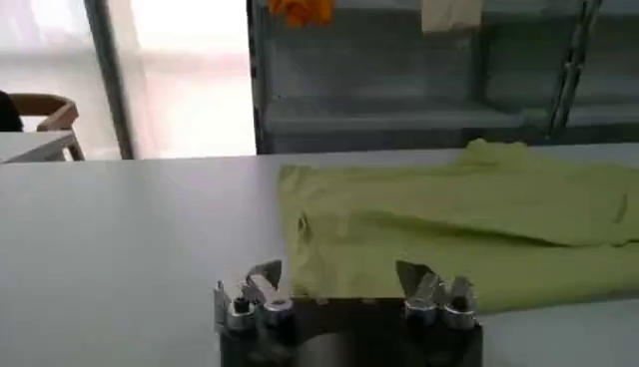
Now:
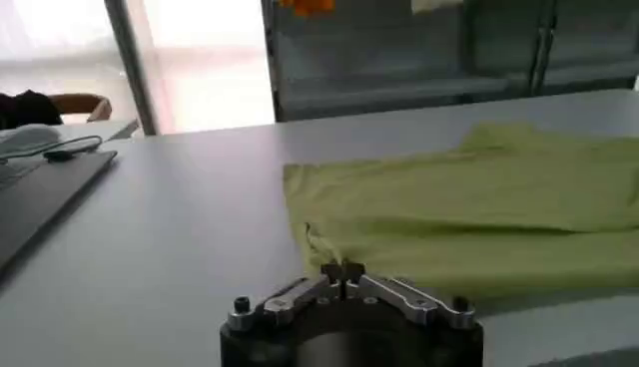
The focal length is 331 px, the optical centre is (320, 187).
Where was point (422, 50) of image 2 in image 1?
[430, 76]
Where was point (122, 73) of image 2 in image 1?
[98, 77]
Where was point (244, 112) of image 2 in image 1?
[230, 128]
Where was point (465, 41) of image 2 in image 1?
[477, 70]
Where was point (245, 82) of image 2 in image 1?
[233, 96]
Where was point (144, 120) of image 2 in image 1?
[119, 129]
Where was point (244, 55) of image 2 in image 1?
[232, 65]
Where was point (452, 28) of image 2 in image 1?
[464, 55]
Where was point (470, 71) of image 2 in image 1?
[481, 103]
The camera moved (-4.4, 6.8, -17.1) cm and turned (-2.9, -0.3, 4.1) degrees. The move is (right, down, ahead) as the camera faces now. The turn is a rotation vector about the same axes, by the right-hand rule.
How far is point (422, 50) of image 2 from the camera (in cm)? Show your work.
In image 1: (430, 76)
Lens distortion: small
With the camera's turn undone = (430, 76) rotated by (2.9, 0.3, -4.1) degrees = (425, 49)
Shift in x = 425 - 422 = 3 px, too small to triangulate
Depth by eye: about 156.2 cm
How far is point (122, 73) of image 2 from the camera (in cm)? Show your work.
In image 1: (98, 77)
Lens distortion: small
With the camera's turn undone = (98, 77) rotated by (2.9, 0.3, -4.1) degrees = (89, 75)
Shift in x = 89 - 122 = -33 px
Pixels from centre = 89 - 320 = -231 px
Depth = (focal length * move right - pixels from centre * move ahead) / shift = (331 * (-4.4) - (-231) * (-17.1)) / (-33) = (-1456.4 - 3950.1) / (-33) = -5406.5 / (-33) = 163.8 cm
